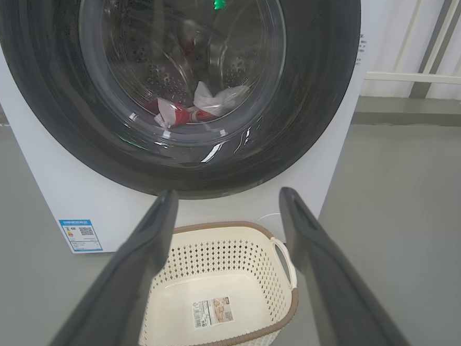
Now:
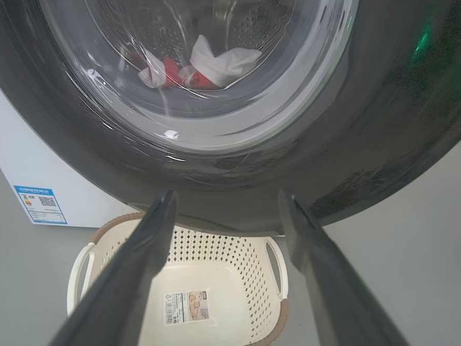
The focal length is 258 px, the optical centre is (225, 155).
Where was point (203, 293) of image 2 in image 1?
[225, 298]
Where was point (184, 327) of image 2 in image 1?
[212, 328]
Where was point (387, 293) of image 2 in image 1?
[396, 284]
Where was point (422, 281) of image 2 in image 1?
[430, 270]
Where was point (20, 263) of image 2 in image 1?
[66, 287]
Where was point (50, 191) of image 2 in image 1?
[89, 222]
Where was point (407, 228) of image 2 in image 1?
[410, 223]
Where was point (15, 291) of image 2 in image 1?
[64, 311]
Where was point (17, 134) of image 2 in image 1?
[62, 175]
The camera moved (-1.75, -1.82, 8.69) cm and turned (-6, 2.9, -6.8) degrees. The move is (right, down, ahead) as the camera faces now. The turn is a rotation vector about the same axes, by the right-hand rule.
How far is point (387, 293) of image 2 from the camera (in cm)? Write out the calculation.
Same point in image 1: (396, 284)
Lens distortion: too large to triangulate
Depth ≈ 53.3 cm
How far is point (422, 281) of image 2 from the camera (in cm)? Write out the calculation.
Same point in image 1: (430, 270)
Lens distortion: too large to triangulate
Depth ≈ 56.4 cm
